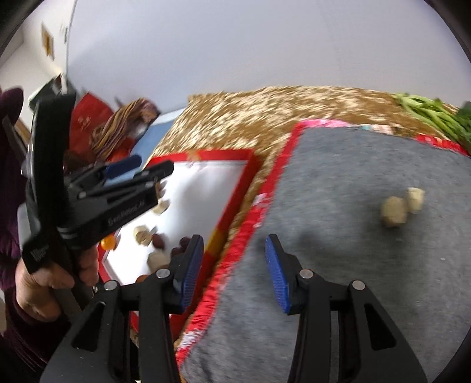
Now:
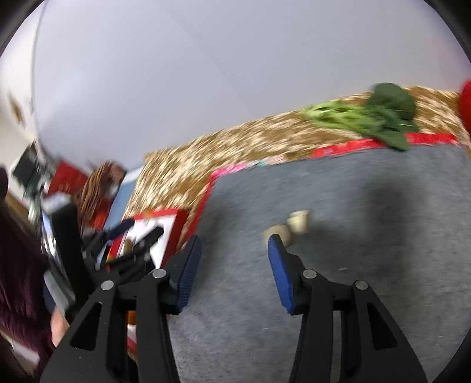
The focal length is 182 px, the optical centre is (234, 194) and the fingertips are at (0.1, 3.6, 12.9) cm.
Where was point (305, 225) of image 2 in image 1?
[422, 204]
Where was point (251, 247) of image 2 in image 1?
[360, 218]
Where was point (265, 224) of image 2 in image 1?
[375, 194]
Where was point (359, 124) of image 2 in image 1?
[450, 127]
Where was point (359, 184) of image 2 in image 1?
[454, 181]
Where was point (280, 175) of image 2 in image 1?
[387, 146]
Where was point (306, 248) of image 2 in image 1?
[414, 230]
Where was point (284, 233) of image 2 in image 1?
[401, 207]
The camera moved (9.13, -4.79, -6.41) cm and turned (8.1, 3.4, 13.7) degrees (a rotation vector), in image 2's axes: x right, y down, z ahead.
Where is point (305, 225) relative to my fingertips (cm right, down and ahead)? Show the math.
Match in image 1: (422, 204)
Lens distortion: too large to triangulate
Depth ≈ 17.0 cm
Right of the camera ≈ 7.1 cm
Down from the camera ≈ 3.1 cm
From the fingertips = (right, down, depth) − fingertips = (7.1, 3.1, 17.0) − (0.1, 3.6, 12.9) = (7.0, -0.5, 4.1) cm
Would the fingertips close on that exact spot? no
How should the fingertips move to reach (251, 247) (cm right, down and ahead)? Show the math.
Match in image 1: (360, 218)
Lens distortion: too large to triangulate
Depth ≈ 20.5 cm
Right of the camera ≈ 2.1 cm
Down from the camera ≈ 6.2 cm
From the fingertips = (right, down, depth) − fingertips = (2.1, 6.2, 20.5) − (0.1, 3.6, 12.9) = (2.0, 2.6, 7.6) cm
Would the fingertips close on that exact spot? no
